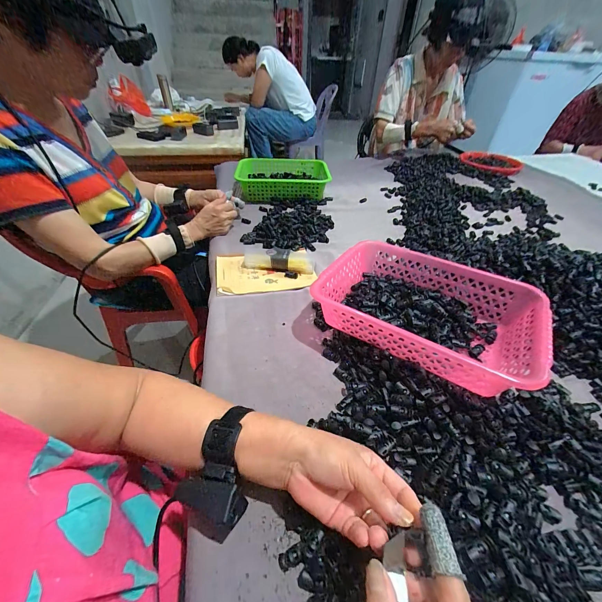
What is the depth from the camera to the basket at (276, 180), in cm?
93.9
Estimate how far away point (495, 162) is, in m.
1.24
